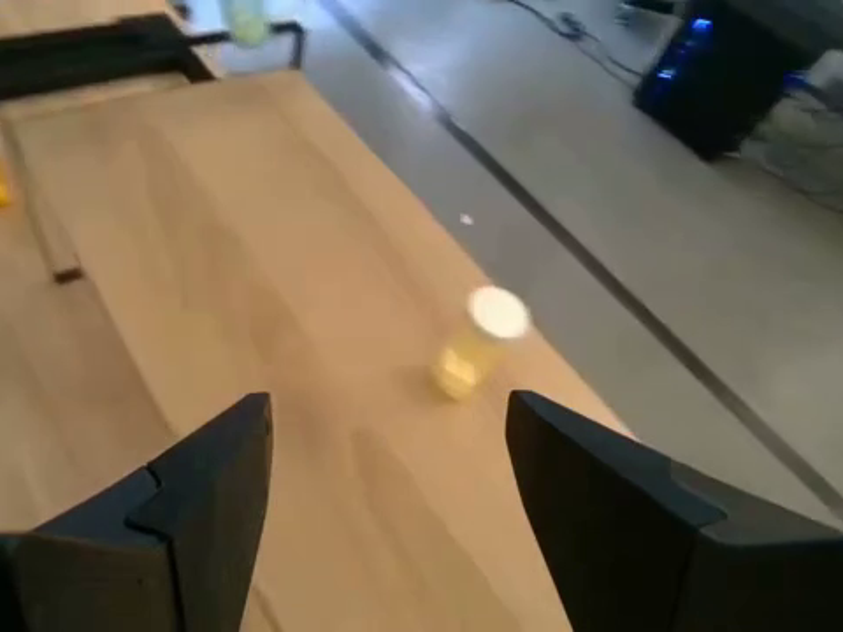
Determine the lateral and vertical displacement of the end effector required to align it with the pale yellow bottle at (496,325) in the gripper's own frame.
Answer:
2.0 inches right, 1.2 inches down.
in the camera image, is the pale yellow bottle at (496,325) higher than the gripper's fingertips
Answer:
Yes.
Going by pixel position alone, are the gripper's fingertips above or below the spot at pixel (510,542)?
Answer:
Above.
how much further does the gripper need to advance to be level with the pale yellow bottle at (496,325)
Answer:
~4.8 inches.
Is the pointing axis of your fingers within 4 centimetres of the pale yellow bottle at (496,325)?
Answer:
No.
